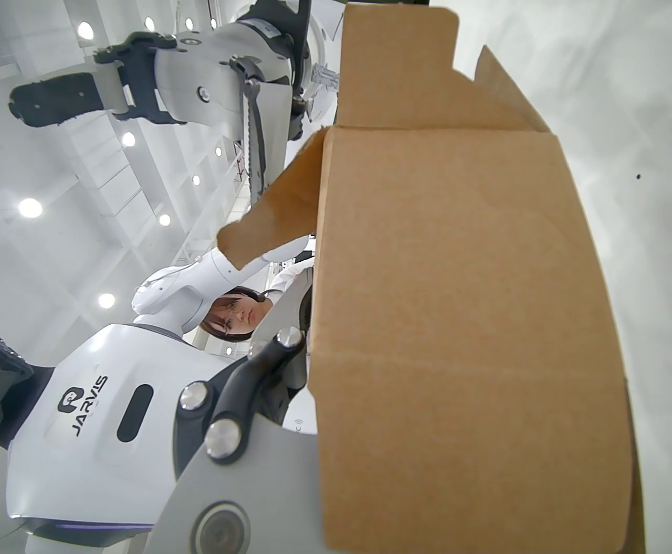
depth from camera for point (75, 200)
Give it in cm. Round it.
314
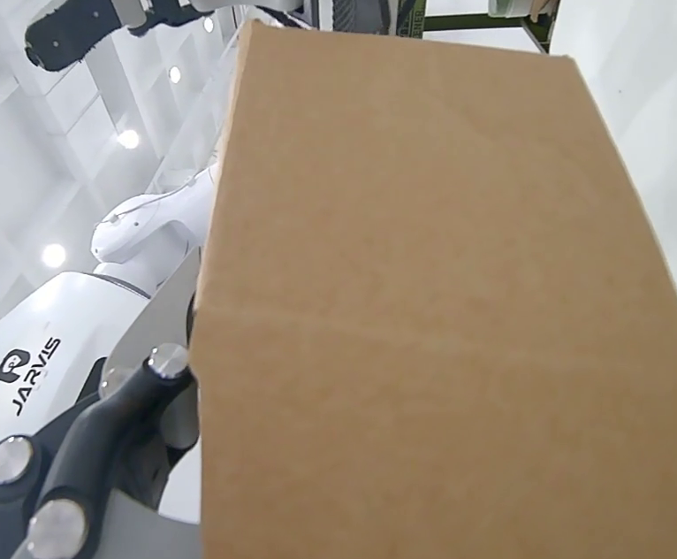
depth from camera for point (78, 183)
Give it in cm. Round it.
400
